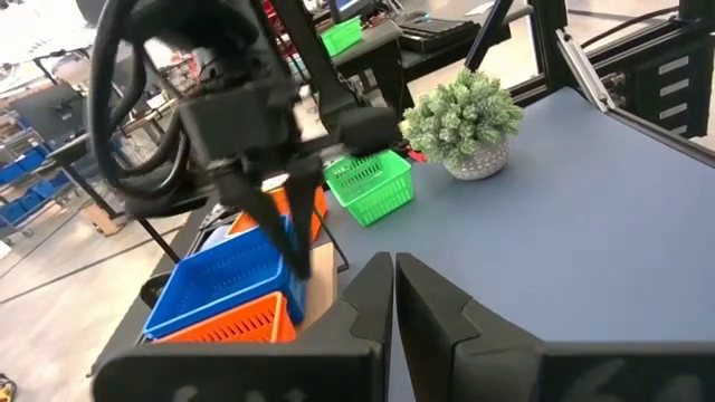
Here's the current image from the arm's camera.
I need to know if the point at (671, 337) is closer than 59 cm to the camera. yes
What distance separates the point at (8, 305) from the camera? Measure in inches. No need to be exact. I'd say 136 in.
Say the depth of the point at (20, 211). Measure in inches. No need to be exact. The camera is 164 in from the point at (20, 211).
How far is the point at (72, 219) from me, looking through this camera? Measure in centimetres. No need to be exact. About 490 cm from the camera.
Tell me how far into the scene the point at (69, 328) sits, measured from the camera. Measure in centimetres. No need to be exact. That's 259 cm.
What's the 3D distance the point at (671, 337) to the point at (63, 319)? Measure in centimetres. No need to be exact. Roughly 362 cm.
